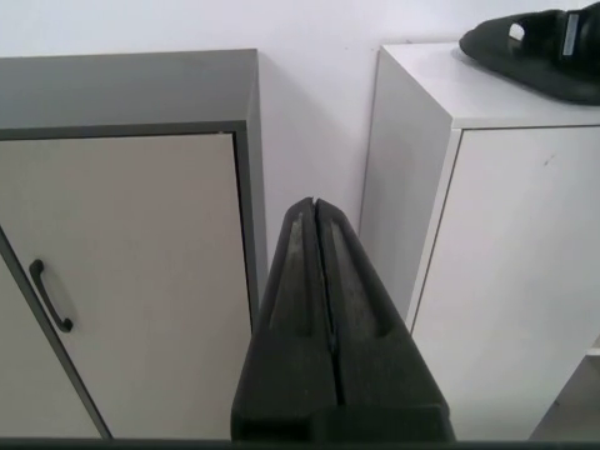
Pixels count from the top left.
estimated depth of the point at (x=150, y=411)	0.577 meters
the grey cabinet near (x=108, y=250) z distance from camera	0.395 meters
the point at (x=474, y=379) z distance from camera	0.566 meters
camera range to the point at (x=523, y=281)	0.453 meters
lens-to-point at (x=183, y=179) distance	0.350 meters
d(the grey cabinet near (x=108, y=250), the point at (x=150, y=411))	0.300 meters
